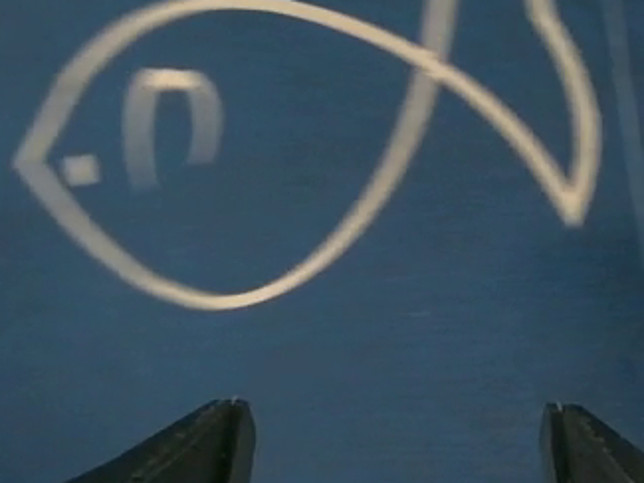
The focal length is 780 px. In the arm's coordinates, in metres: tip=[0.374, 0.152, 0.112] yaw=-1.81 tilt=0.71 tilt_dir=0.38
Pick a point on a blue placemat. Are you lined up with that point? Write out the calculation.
Blue placemat: pixel (316, 137)
Where the gripper would land if it went straight down: (556, 291)
Offset right in the image: about -0.083 m
Offset up in the image: about 0.042 m
Image right, in the arm's axes = (cos(yaw), sin(yaw)) = (cos(-1.81), sin(-1.81)) = (-0.237, -0.972)
Image up, in the arm's axes = (-sin(yaw), cos(yaw)) = (0.972, -0.237)
Move = offset right * image right + offset up * image up = -0.083 * (-0.237, -0.972) + 0.042 * (0.972, -0.237) = (0.060, 0.071) m
New position = tip + move = (0.374, 0.152) + (0.060, 0.071) = (0.434, 0.223) m
Length of the move = sqrt(0.060^2 + 0.071^2) = 0.093 m
Lined up (within 0.02 m)? 0.093 >= 0.02, so no
